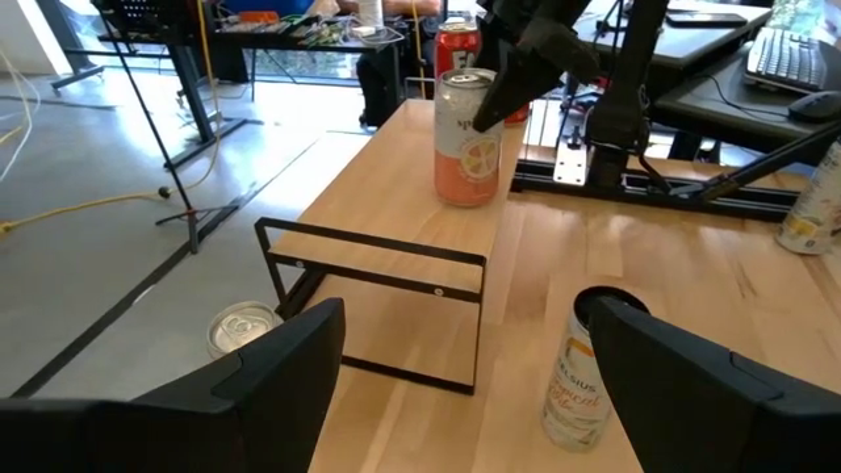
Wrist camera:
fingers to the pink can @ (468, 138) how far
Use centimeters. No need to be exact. Close to 29 cm.
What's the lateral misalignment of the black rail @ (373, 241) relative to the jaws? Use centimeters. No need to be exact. Around 5 cm to the left.
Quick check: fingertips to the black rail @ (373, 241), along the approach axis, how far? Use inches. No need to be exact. Roughly 9 in ahead of the tips.
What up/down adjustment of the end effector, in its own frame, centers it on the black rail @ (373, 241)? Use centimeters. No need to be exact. You'd move 6 cm down.
